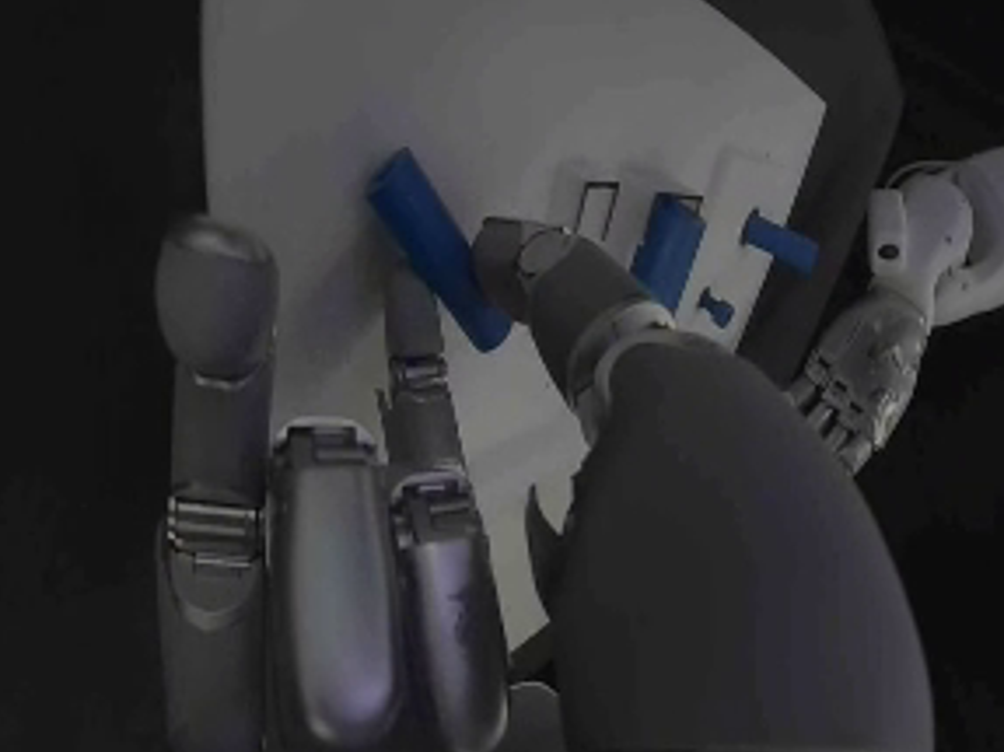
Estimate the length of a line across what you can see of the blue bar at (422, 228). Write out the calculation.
Actual size ≈ 5.9 cm
Endpoints: (382, 165), (497, 345)
Size in the image = √((497 - 382)² + (345 - 165)²) = 214 px
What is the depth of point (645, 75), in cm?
15.9
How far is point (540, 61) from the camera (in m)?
0.130
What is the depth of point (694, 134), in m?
0.196
